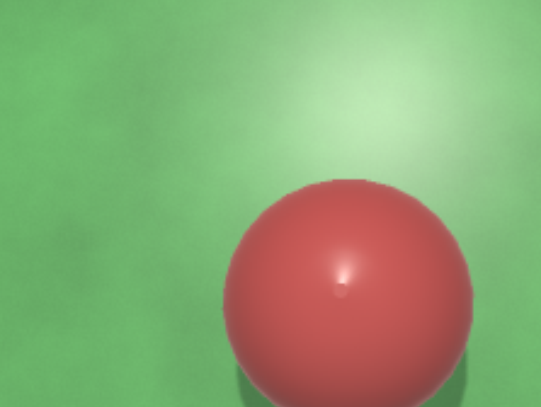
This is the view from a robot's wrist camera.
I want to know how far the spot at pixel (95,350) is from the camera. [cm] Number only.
27

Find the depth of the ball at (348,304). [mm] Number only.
195

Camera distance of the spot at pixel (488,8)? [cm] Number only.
27

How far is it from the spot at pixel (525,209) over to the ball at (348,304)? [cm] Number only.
9

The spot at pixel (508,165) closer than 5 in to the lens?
nope

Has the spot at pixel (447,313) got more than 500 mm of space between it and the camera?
nope

